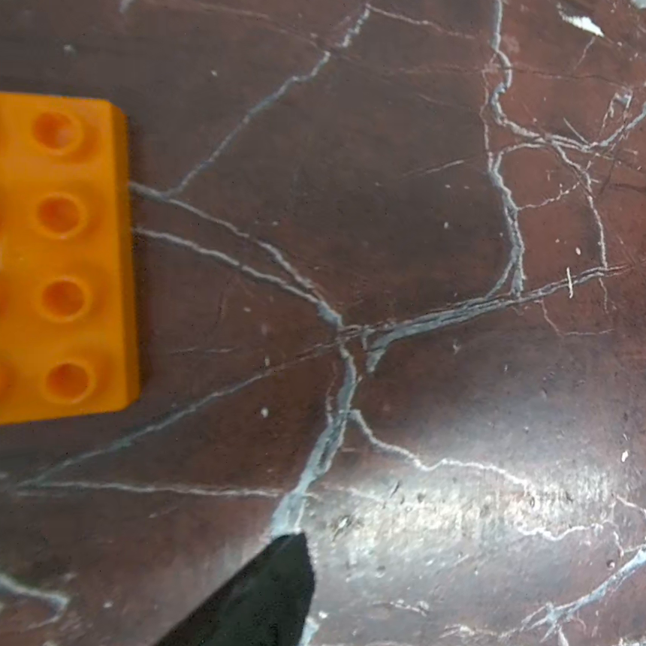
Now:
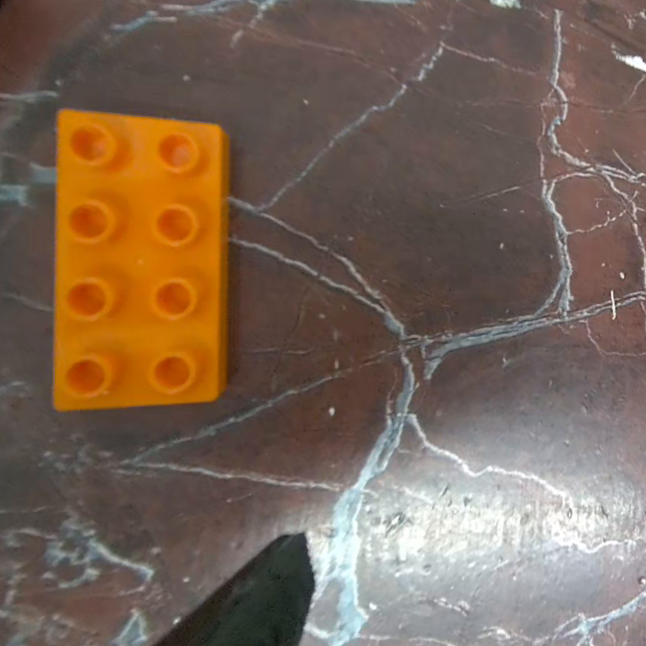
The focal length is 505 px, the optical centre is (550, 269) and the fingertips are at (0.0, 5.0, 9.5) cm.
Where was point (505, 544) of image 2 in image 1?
[464, 538]
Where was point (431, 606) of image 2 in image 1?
[387, 609]
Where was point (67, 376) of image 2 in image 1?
out of view
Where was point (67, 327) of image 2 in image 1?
out of view
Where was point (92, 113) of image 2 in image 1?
out of view
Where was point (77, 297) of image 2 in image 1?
out of view
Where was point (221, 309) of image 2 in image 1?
[125, 308]
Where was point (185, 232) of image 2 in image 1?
[73, 223]
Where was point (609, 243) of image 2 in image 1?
[563, 218]
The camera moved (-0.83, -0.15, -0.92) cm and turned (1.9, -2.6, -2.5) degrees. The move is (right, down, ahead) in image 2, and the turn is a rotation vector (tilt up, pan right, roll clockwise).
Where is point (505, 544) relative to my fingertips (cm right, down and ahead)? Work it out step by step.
Same point in image 1: (464, 538)
Lens distortion: small
With the camera's turn undone = (464, 538) rotated by (-1.9, 2.6, 2.5) degrees = (474, 554)
Shift in x = 474 − 505 = -31 px
Pixels from centre = 474 − 550 = -76 px
Depth = (focal length × move right − pixels from centre × move ahead) / shift = (505 × (-0.83) − (-76) × (-0.92)) / (-31) = (-419.15 − 69.92) / (-31) = -489.07 / (-31) = 15.8 cm
Right of the camera ≈ -1.4 cm
Down from the camera ≈ 8.1 cm
From the fingertips = (right, down, depth) − fingertips = (-1.4, 8.1, 15.8) − (0.0, 5.0, 9.5) = (-1.4, 3.1, 6.3) cm
Is that point where the fingertips would close? no
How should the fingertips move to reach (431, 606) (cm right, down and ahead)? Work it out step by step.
Same point in image 1: (387, 609)
Lens distortion: small
With the camera's turn undone = (387, 609) rotated by (-1.9, 2.6, 2.5) degrees = (393, 622)
Shift in x = 393 − 431 = -38 px
Pixels from centre = 393 − 550 = -157 px
Depth = (focal length × move right − pixels from centre × move ahead) / shift = (505 × (-0.83) − (-157) × (-0.92)) / (-38) = (-419.15 − 144.44) / (-38) = -563.59 / (-38) = 14.8 cm
Right of the camera ≈ -3.5 cm
Down from the camera ≈ 9.3 cm
From the fingertips = (right, down, depth) − fingertips = (-3.5, 9.3, 14.8) − (0.0, 5.0, 9.5) = (-3.5, 4.3, 5.3) cm
Is that point where the fingertips would close? no
